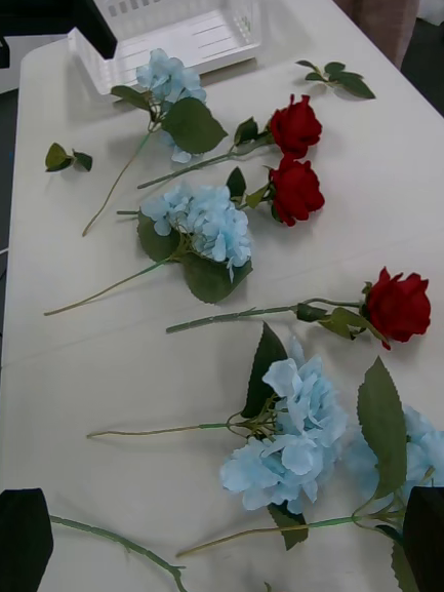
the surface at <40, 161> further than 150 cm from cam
No.
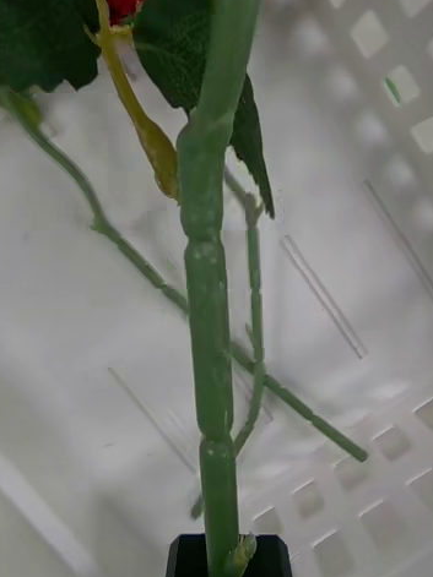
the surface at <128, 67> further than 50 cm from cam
No.
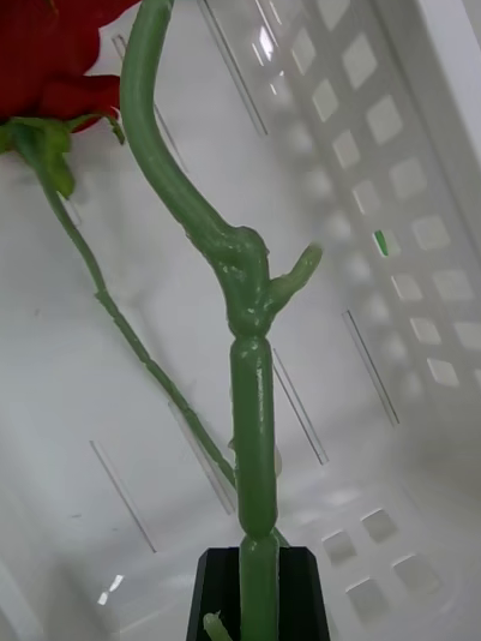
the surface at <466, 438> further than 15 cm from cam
Yes.
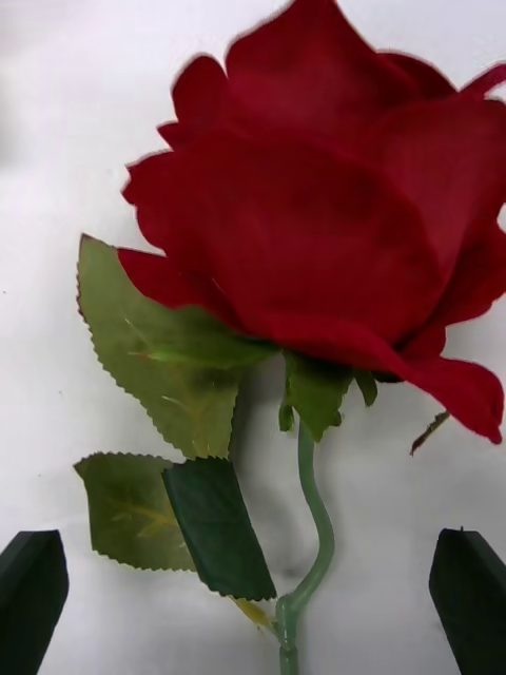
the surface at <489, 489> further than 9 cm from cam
Yes.
